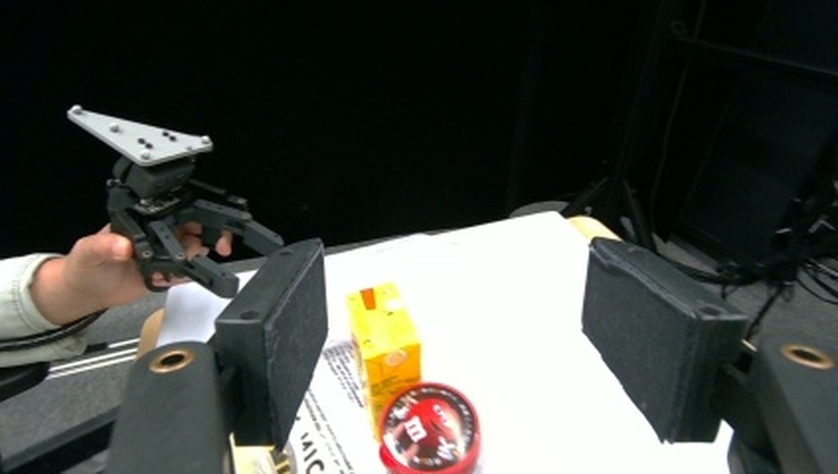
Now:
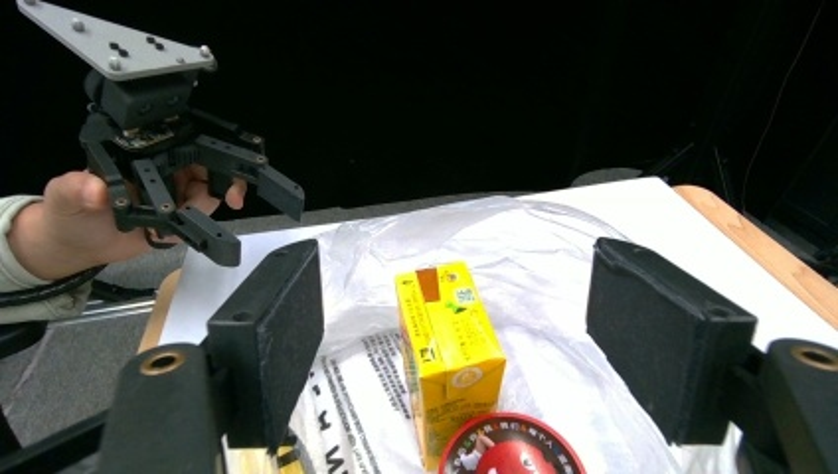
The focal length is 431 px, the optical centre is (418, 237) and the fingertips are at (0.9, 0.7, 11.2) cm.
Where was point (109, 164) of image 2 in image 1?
[135, 226]
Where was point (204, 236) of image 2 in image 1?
[211, 276]
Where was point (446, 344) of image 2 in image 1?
[381, 336]
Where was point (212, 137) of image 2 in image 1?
[207, 200]
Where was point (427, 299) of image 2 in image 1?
[368, 308]
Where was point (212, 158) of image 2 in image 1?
[206, 217]
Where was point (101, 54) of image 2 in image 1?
[132, 147]
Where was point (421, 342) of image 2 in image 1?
[365, 336]
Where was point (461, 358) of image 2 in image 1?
[392, 344]
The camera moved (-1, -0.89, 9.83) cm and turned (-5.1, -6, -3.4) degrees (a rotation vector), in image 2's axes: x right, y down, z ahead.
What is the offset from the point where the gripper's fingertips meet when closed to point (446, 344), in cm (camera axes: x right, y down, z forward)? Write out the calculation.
Match in image 1: (381, 336)
Lens distortion: small
Corrected for the turn = (381, 336) rotated by (5.1, 6, 3.4) degrees = (422, 295)
Parallax in y = 295 - 344 = -49 px
Pixels from centre = 295 - 237 = 58 px
Depth = (focal length · move down - pixels from centre · move ahead) / parallax = (431 · (-0.89) - 58 · 9.83) / (-49) = (-383.59 - 570.14) / (-49) = -953.73 / (-49) = 19.5 cm
Right of the camera = (x - centre x) · depth / focal length = (446 - 418) · 19.5 / 431 = 1.3 cm
Down from the camera = (y - centre y) · depth / focal length = (344 - 237) · 19.5 / 431 = 4.8 cm
Offset = (right, down, depth) - fingertips = (1.3, 4.8, 19.5) - (0.9, 0.7, 11.2) = (0.4, 4.1, 8.3) cm
Is that point where the fingertips would close? no
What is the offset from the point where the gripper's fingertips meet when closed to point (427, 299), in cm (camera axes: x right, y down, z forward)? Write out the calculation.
Match in image 1: (368, 308)
Lens distortion: small
Corrected for the turn = (368, 308) rotated by (5.1, 6, 3.4) degrees = (411, 267)
Parallax in y = 267 - 299 = -32 px
Pixels from centre = 267 - 237 = 30 px
Depth = (focal length · move down - pixels from centre · move ahead) / parallax = (431 · (-0.89) - 30 · 9.83) / (-32) = (-383.59 - 294.9) / (-32) = -678.49 / (-32) = 21.2 cm
Right of the camera = (x - centre x) · depth / focal length = (427 - 418) · 21.2 / 431 = 0.4 cm
Down from the camera = (y - centre y) · depth / focal length = (299 - 237) · 21.2 / 431 = 3.0 cm
Offset = (right, down, depth) - fingertips = (0.4, 3.0, 21.2) - (0.9, 0.7, 11.2) = (-0.5, 2.3, 10.0) cm
Is that point where the fingertips would close? no
